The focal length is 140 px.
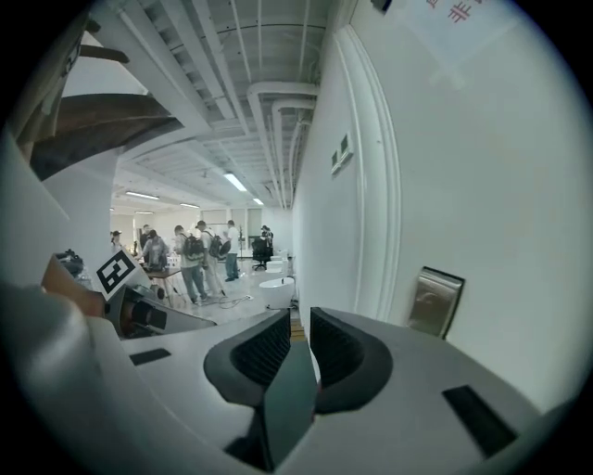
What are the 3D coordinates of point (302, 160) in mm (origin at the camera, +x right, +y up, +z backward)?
(31, 1120, -1824)

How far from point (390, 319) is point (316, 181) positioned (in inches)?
37.31

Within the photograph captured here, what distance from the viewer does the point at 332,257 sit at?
0.637 meters

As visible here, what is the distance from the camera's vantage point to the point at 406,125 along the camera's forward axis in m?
0.175

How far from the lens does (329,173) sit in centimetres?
65.5

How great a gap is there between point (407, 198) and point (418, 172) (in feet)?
0.161

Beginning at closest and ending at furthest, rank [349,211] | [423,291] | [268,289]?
[423,291]
[349,211]
[268,289]

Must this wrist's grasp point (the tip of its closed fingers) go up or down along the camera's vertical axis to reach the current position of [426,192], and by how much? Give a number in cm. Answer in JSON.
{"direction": "up", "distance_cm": 12.5}

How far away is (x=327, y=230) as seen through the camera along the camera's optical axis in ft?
2.350

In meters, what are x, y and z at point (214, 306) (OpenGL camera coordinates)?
(-1.704, -1.337, -2.369)

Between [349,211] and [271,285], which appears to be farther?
[271,285]

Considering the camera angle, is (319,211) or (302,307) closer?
(319,211)

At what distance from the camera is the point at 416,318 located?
0.169 m

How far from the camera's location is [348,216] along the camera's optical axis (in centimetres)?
45.2

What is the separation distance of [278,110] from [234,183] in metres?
2.235

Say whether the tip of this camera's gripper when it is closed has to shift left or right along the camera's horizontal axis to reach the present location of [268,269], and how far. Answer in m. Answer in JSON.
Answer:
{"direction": "left", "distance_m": 0.893}

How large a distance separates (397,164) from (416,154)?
0.047 m

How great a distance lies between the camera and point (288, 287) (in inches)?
98.18

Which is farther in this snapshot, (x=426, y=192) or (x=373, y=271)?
(x=373, y=271)

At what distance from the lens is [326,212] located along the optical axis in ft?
2.422

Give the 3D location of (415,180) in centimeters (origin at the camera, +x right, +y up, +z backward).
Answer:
(19.2, 9.8, -18.4)

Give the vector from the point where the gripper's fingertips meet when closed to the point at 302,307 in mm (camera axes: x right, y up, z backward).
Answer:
(39, -973, -1873)

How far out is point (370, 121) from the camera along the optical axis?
0.255m

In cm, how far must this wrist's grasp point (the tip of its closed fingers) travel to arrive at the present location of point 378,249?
24.5

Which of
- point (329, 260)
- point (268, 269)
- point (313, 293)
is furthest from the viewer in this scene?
point (268, 269)

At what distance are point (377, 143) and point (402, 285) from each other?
0.299 m

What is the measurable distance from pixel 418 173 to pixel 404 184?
3.6 cm
